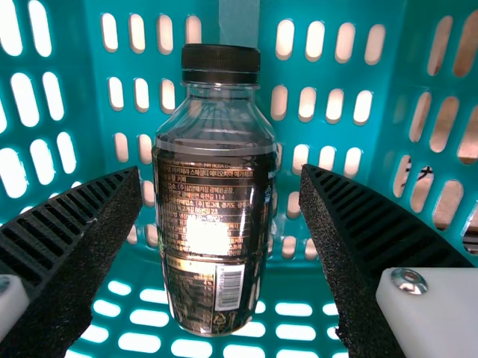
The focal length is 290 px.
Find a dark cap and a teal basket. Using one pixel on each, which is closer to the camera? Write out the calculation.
Dark cap: at (206, 63), depth ~ 13.1 cm
Teal basket: at (90, 71), depth ~ 18.9 cm
Comparison: 13.1 < 18.9
Closer to the camera: dark cap
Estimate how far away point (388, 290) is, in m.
0.067
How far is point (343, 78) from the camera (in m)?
0.182
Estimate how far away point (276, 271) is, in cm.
23.4
